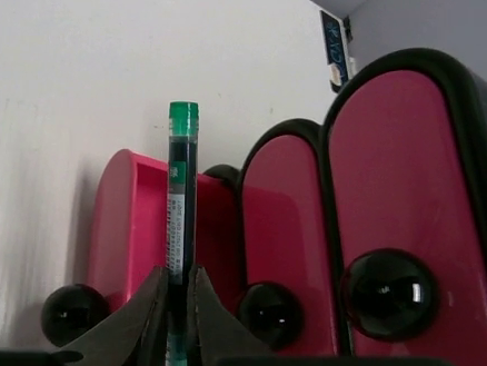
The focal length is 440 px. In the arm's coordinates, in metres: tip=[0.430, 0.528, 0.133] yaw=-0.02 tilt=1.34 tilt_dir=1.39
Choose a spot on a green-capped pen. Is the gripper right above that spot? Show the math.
Green-capped pen: pixel (184, 194)
Spot straight below the gripper: (179, 277)
Error right in the image: about -0.011 m
Error up in the image: about 0.021 m
Image right, in the arm's axes = (cos(yaw), sin(yaw)) = (cos(-0.02), sin(-0.02)) = (1.000, -0.020)
Image up, in the arm's axes = (-sin(yaw), cos(yaw)) = (0.020, 1.000)
Move = error right * image right + error up * image up = -0.011 * (1.000, -0.020) + 0.021 * (0.020, 1.000) = (-0.011, 0.021) m
Target = tip + move = (0.430, 0.528) + (-0.011, 0.021) = (0.419, 0.549) m
Length of the move = sqrt((-0.011)^2 + 0.021^2) = 0.024 m
Lined up (within 0.02 m)? 0.024 >= 0.02, so no
